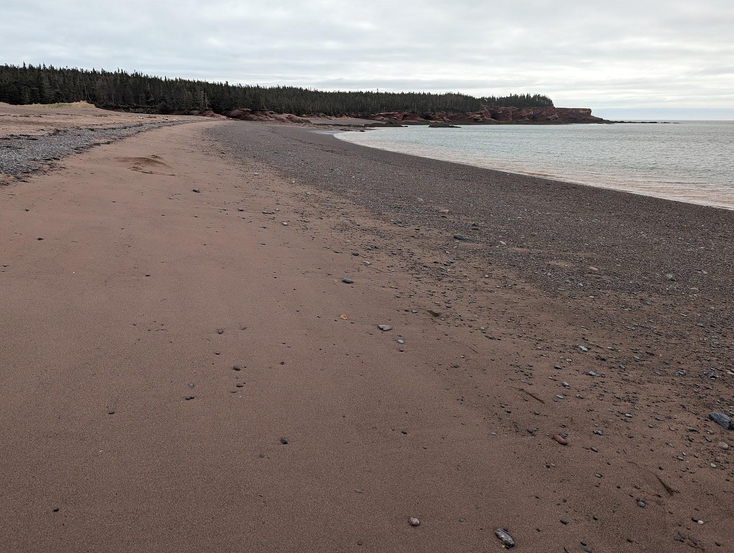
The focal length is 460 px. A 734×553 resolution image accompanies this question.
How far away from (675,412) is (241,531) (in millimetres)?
3230

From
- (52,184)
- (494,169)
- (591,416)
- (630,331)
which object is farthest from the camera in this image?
(494,169)

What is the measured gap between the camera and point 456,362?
393 cm

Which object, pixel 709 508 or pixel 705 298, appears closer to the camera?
pixel 709 508

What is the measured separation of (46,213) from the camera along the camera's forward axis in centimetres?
607

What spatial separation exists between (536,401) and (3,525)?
3.21 meters

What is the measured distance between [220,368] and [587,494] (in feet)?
8.30

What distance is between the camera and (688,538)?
2367mm

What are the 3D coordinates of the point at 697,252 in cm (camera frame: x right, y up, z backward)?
(608, 45, -832)

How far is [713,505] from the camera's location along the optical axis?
259 centimetres

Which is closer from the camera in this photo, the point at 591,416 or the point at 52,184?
the point at 591,416

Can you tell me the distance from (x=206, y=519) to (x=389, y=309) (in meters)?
2.99

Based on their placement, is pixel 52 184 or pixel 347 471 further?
pixel 52 184

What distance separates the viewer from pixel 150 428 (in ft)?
8.78

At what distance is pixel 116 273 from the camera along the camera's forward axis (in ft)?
15.3

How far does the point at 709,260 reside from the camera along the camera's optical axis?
25.5 ft

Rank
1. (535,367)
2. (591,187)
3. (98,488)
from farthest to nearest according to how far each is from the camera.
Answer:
(591,187)
(535,367)
(98,488)

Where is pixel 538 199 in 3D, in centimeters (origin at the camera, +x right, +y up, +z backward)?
(503, 227, -1332)

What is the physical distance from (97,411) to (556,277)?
5.61 m

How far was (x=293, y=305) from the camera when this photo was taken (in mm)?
4633

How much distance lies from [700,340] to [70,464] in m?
5.50

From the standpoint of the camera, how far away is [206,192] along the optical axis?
912 centimetres

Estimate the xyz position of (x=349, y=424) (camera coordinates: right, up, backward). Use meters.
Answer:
(-0.11, -0.97, -2.99)
